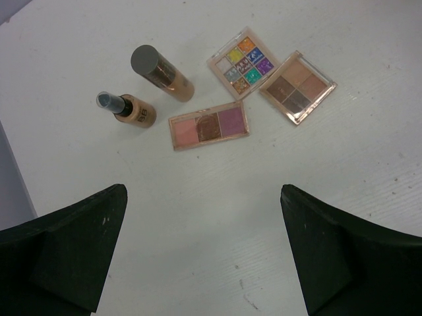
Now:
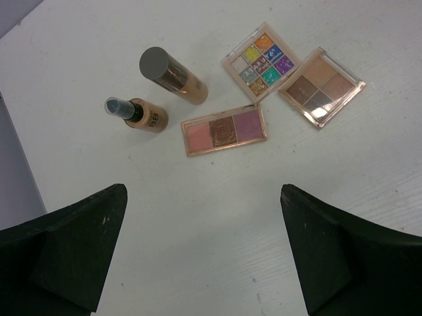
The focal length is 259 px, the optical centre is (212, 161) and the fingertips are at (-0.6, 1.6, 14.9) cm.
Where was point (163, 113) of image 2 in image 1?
[152, 109]
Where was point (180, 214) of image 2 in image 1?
[168, 207]
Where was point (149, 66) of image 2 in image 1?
[140, 62]
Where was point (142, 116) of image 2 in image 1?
[131, 111]
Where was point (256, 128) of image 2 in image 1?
[239, 123]
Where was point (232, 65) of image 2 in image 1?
[217, 65]
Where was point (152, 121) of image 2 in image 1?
[141, 116]
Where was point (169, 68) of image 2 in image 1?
[159, 65]
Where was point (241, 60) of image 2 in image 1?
[225, 61]
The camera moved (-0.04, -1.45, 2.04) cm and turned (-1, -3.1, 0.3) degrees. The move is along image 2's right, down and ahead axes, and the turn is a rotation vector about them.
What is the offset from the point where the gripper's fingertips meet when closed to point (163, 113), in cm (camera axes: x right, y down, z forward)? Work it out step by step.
Same point in image 1: (152, 109)
Lens distortion: small
Without the rotation = (152, 109) rotated by (1, 3.1, -0.3) degrees = (166, 105)
Shift in y = 105 − 113 = -8 px, too small to triangulate
Depth ≈ 34.1 cm
Right of the camera = (x − centre x) × depth / focal length = (163 − 212) × 34.1 / 259 = -6.5 cm
Down from the camera = (y − centre y) × depth / focal length = (113 − 161) × 34.1 / 259 = -6.3 cm
Offset = (right, down, depth) − fingertips = (-6.5, -6.3, 34.1) − (-0.6, 1.6, 14.9) = (-5.9, -7.9, 19.2) cm
Would closing now pinch that exact spot? no
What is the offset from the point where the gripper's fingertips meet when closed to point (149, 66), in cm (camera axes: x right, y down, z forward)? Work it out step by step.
Same point in image 1: (140, 62)
Lens distortion: small
Without the rotation = (140, 62) rotated by (1, 3.1, -0.3) degrees = (154, 59)
Shift in y = 59 − 66 = -7 px, too small to triangulate
Depth ≈ 23.2 cm
Right of the camera = (x − centre x) × depth / focal length = (149 − 212) × 23.2 / 259 = -5.6 cm
Down from the camera = (y − centre y) × depth / focal length = (66 − 161) × 23.2 / 259 = -8.5 cm
Offset = (right, down, depth) − fingertips = (-5.6, -8.5, 23.2) − (-0.6, 1.6, 14.9) = (-5.0, -10.1, 8.3) cm
Would closing now pinch that exact spot? no
